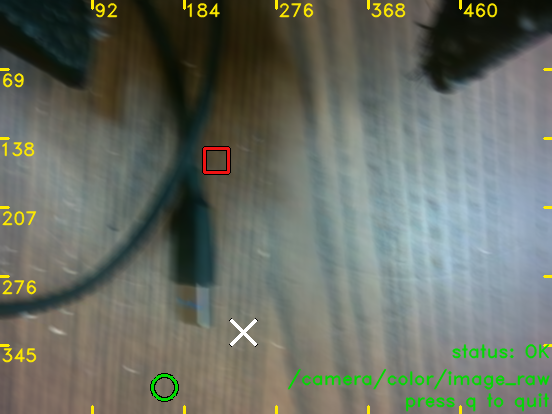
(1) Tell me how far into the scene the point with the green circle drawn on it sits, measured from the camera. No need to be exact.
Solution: 13 centimeters
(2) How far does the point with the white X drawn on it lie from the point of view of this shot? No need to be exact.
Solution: 13 centimeters
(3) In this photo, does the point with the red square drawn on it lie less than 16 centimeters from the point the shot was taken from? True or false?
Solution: True
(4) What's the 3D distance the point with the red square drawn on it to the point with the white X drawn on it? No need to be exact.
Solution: 6 centimeters
